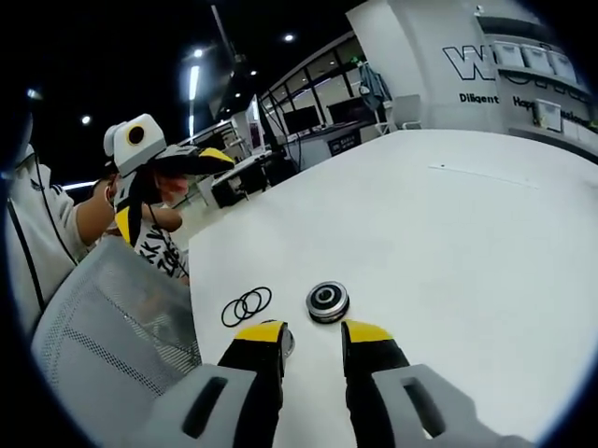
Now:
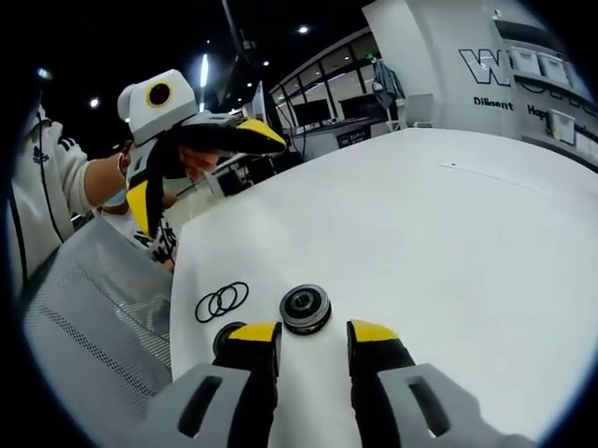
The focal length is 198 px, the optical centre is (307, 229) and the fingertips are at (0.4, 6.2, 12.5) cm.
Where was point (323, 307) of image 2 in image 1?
[343, 300]
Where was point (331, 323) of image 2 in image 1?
[349, 312]
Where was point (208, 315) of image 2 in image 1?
[236, 320]
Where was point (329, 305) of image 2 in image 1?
[347, 298]
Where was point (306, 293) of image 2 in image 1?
[327, 289]
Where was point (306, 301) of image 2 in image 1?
[328, 295]
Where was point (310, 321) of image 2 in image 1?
[332, 312]
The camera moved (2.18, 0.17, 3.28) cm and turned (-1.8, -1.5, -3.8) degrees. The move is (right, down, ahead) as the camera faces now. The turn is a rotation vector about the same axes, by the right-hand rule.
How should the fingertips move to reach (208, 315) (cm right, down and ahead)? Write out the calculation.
Match in image 1: (236, 320)
Lens distortion: too large to triangulate
Depth by eye: about 19.0 cm
Right of the camera: about -11.2 cm
Down from the camera: about 9.9 cm
Offset = (right, down, depth) - fingertips = (-11.2, 9.9, 19.0) - (0.4, 6.2, 12.5) = (-11.6, 3.7, 6.5) cm
Between the fingers? no
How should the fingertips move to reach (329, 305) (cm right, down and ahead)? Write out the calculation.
Match in image 1: (347, 298)
Lens distortion: small
Without the rotation = (347, 298) rotated by (1.8, 1.5, 3.8) degrees = (348, 294)
Shift in x = 348 - 329 = 19 px
Pixels from centre = 348 - 307 = 41 px
Depth = (focal length * move right - pixels from centre * move ahead) / shift = (198 * 2.18 - 41 * 3.28) / 19 = (431.64 - 134.48) / 19 = 297.16 / 19 = 15.6 cm
Right of the camera: about 1.9 cm
Down from the camera: about 6.4 cm
Offset = (right, down, depth) - fingertips = (1.9, 6.4, 15.6) - (0.4, 6.2, 12.5) = (1.5, 0.2, 3.1) cm
Between the fingers? no
